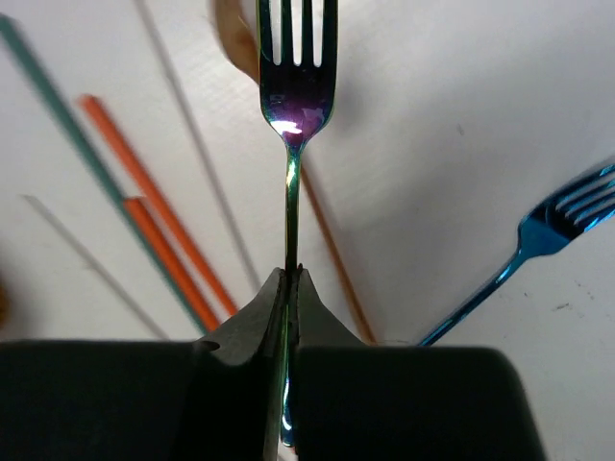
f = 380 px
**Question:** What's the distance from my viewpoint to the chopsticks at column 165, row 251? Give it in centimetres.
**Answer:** 20.2 centimetres

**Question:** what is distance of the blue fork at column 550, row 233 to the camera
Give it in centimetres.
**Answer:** 17.0 centimetres

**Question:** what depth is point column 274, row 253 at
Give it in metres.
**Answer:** 0.197 metres

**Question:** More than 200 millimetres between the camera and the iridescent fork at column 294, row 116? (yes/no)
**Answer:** no

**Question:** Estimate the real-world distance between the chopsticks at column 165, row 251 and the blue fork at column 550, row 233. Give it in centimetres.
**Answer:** 19.0 centimetres

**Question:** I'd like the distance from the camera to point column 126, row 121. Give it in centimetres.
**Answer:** 18.3 centimetres

